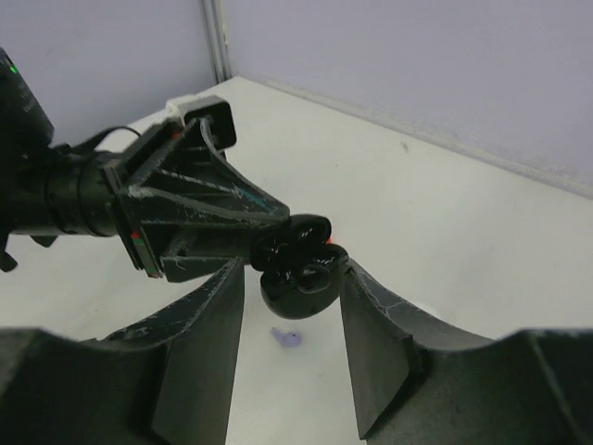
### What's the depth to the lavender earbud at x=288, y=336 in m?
0.344 m.

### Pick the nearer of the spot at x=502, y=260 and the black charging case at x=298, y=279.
The black charging case at x=298, y=279.

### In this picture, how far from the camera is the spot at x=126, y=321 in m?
0.376 m.

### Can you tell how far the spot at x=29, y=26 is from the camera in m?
0.553 m.

